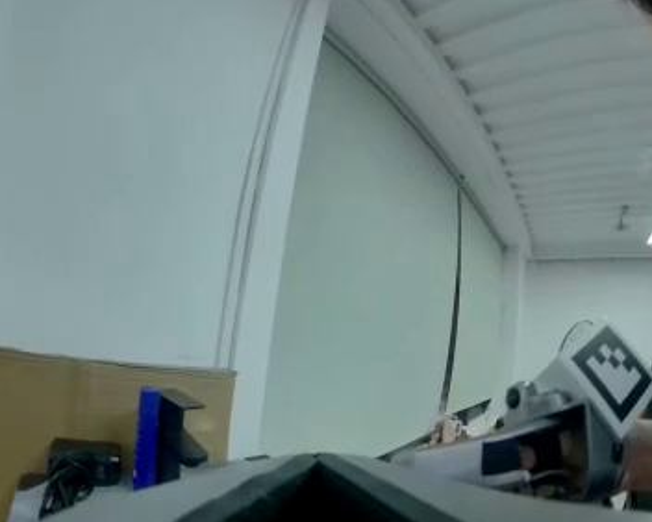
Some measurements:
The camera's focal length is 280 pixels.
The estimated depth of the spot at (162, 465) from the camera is 1.1 feet.
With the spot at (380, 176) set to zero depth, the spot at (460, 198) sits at 2.8 feet.
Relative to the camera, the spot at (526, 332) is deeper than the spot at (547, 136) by 4.5 feet.
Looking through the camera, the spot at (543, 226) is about 10.4 feet away.
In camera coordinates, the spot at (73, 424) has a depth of 1.0 feet.
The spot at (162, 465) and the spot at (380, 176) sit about 4.6 feet from each other.
